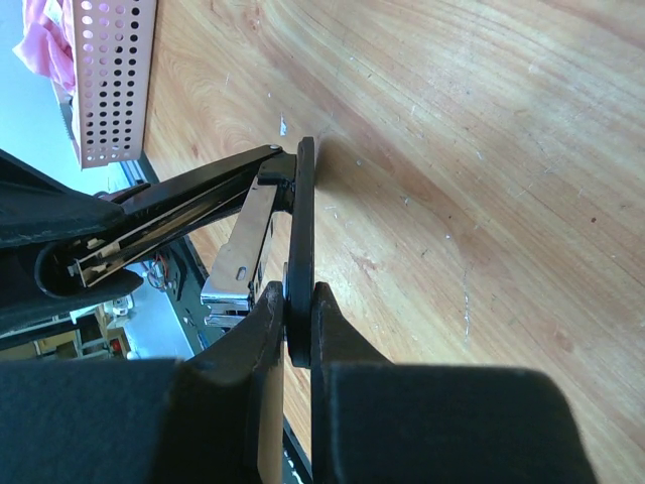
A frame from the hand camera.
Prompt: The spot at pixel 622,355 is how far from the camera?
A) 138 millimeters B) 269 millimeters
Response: A) 138 millimeters

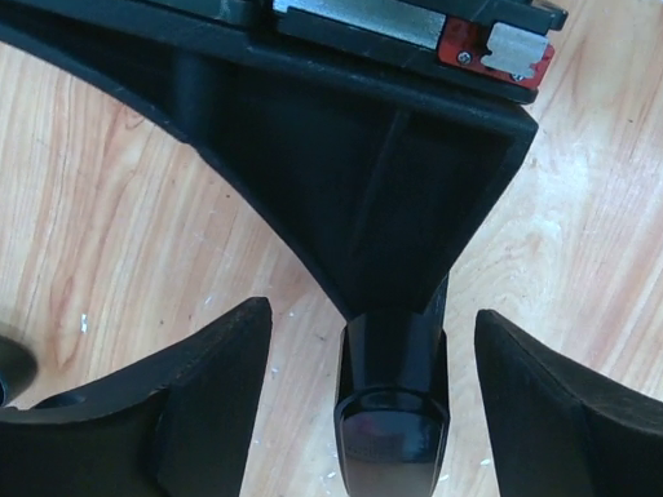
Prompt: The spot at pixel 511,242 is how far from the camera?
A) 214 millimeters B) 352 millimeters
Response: A) 214 millimeters

